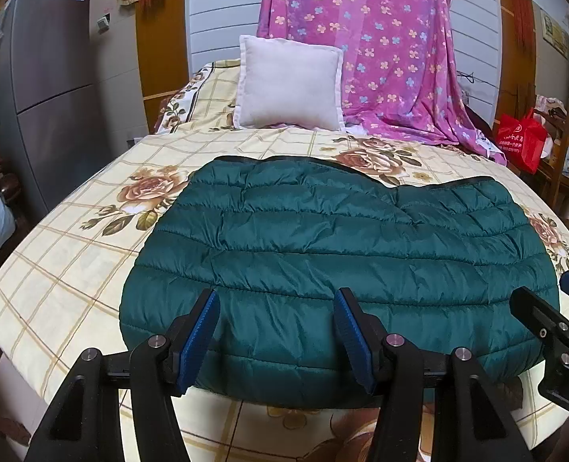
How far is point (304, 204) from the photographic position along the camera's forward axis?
8.44 inches

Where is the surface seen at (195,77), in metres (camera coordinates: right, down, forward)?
(-0.412, -0.720, 0.926)

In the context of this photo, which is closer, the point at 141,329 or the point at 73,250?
the point at 141,329

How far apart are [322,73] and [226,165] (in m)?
0.744

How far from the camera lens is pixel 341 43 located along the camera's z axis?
0.791 meters

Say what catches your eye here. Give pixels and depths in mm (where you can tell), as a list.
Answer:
- grey fridge (51, 82)
- white cushion (290, 82): 760 mm
- dark green quilted puffer jacket (334, 265): 166 mm
- red bag (521, 142)
- purple flowered blanket (390, 54): 795 mm

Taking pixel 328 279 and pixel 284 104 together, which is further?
pixel 284 104

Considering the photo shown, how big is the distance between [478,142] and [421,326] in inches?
44.33

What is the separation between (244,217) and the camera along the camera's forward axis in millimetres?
211

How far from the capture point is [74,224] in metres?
0.365

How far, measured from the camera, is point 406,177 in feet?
1.638

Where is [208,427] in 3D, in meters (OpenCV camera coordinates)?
(-0.061, 0.160, 0.144)

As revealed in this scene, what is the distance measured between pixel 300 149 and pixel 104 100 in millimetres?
1526

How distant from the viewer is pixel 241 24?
0.890 metres

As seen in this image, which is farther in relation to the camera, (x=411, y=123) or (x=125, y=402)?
(x=411, y=123)

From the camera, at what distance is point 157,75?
104.6cm

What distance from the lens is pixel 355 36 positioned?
765 millimetres

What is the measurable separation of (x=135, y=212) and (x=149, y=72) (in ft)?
3.913
